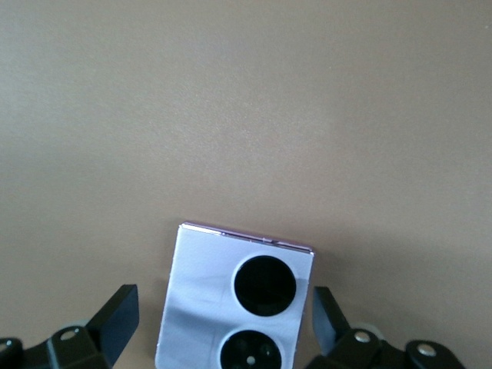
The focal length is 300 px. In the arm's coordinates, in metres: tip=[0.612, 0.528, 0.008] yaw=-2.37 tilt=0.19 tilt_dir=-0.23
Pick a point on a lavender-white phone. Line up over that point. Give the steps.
Lavender-white phone: at (234, 304)
Spot straight below the gripper: (228, 294)
Offset right in the picture ≈ 0.004 m
Offset up in the picture ≈ -0.003 m
Picture right, in the arm's axes = (cos(yaw), sin(yaw)) = (cos(-2.37), sin(-2.37)) = (-0.717, -0.697)
Picture up, in the arm's axes = (-sin(yaw), cos(yaw)) = (0.697, -0.717)
Move = offset right * picture right + offset up * picture up = 0.004 * (-0.717, -0.697) + (-0.003) * (0.697, -0.717) = (-0.005, -0.001) m
Goal = tip + move = (0.612, 0.528) + (-0.005, -0.001) = (0.607, 0.527) m
Distance to move = sqrt((-0.005)^2 + (-0.001)^2) = 0.005 m
Lined up to begin with (within 0.02 m)? 0.005 < 0.02, so yes
